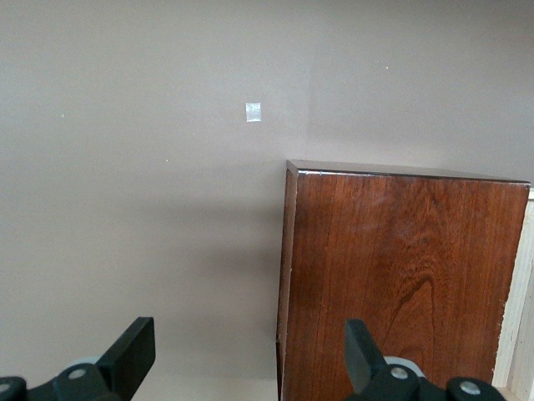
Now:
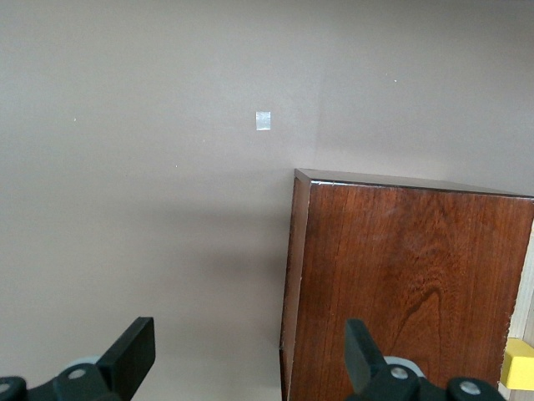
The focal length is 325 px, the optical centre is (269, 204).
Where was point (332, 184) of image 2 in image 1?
[320, 173]
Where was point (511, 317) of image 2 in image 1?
[505, 304]
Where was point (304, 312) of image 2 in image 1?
[296, 304]
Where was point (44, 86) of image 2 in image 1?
[30, 82]
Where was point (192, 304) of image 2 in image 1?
[187, 299]
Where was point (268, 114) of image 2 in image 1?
[258, 105]
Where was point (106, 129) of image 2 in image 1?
[95, 125]
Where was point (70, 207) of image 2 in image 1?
[62, 204]
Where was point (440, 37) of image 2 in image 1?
[431, 21]
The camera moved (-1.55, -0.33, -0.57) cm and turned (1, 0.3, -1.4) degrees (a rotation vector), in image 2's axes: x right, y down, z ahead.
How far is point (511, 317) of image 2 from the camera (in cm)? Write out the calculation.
Match in image 1: (505, 304)
Lens distortion: small
Without the rotation = (505, 304) rotated by (-1, -0.3, 1.4) degrees = (501, 316)
Disparity in x = 501 - 511 = -10 px
Pixels from centre = 501 - 269 = 232 px
Depth = (focal length * move right - pixels from centre * move ahead) / disparity = (325 * (-1.55) - 232 * (-0.57)) / (-10) = (-503.75 - (-132.24)) / (-10) = -371.51 / (-10) = 37.2 cm
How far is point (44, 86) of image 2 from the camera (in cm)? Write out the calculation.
Match in image 1: (30, 82)
Lens distortion: small
Without the rotation = (30, 82) rotated by (-1, -0.3, 1.4) degrees = (32, 82)
Disparity in x = 32 - 44 = -12 px
Pixels from centre = 32 - 269 = -237 px
Depth = (focal length * move right - pixels from centre * move ahead) / disparity = (325 * (-1.55) - (-237) * (-0.57)) / (-12) = (-503.75 - 135.09) / (-12) = -638.84 / (-12) = 53.2 cm
